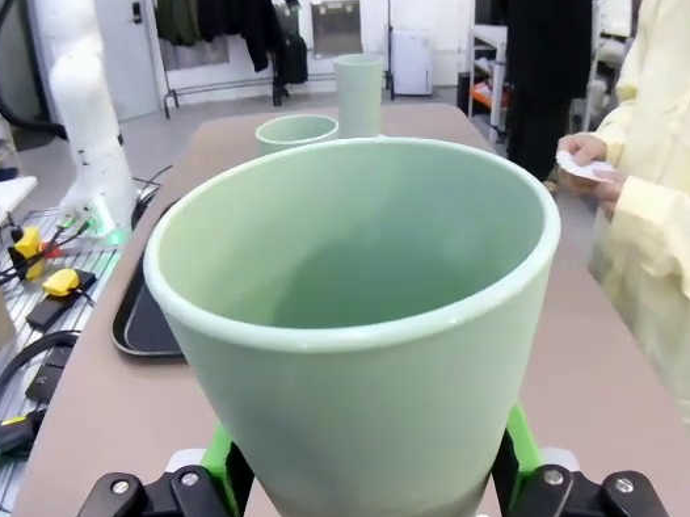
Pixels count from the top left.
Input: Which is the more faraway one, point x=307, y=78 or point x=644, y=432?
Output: Point x=307, y=78.
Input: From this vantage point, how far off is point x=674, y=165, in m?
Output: 0.5 m.
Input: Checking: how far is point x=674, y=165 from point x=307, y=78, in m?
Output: 3.8 m.
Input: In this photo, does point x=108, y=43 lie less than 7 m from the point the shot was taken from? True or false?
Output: True.
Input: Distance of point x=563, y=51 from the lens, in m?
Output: 1.9 m.
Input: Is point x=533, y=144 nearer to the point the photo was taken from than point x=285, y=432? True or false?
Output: False.
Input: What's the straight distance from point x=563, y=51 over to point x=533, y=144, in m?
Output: 0.6 m.
